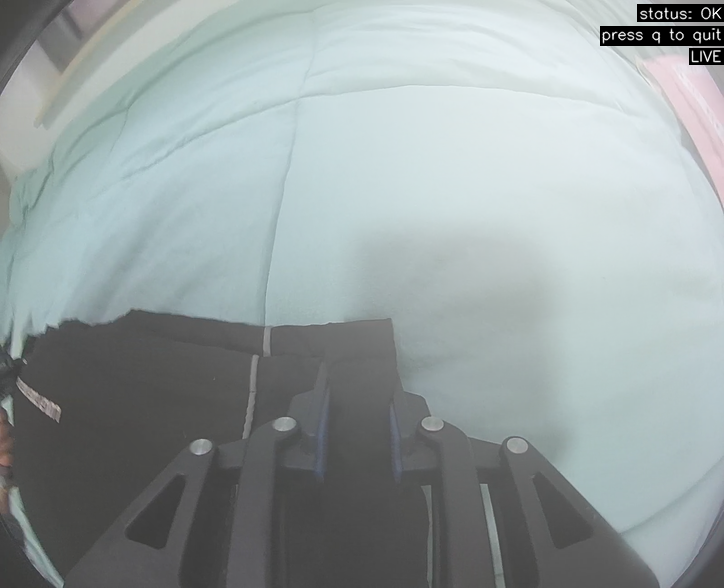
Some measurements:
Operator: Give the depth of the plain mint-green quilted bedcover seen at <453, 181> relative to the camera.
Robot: around 148 mm
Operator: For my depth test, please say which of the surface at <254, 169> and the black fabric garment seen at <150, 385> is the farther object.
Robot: the surface at <254, 169>
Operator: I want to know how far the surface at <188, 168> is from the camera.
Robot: around 203 mm
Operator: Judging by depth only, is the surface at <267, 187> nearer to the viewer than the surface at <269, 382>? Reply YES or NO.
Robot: NO
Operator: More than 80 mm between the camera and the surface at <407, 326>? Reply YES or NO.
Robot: YES
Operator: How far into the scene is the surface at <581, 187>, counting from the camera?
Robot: around 133 mm
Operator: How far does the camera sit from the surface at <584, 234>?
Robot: around 125 mm
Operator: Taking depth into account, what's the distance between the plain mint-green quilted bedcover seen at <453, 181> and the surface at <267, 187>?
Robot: around 121 mm
